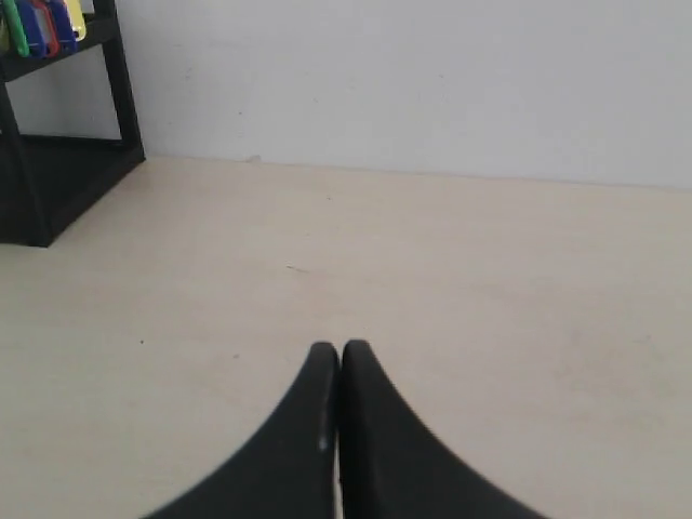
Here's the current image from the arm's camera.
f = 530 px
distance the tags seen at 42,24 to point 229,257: 25.4 cm
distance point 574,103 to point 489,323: 31.9 cm
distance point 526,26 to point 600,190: 21.0 cm
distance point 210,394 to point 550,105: 48.3 cm
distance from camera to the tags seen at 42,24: 45.6 cm
